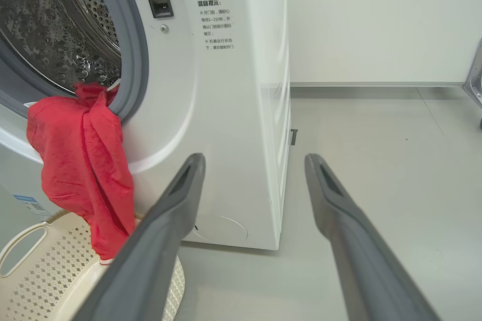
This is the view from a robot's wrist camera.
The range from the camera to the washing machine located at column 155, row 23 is 23.2 cm.
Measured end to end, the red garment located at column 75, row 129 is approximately 22.5 cm.
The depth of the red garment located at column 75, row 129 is 31.7 cm.
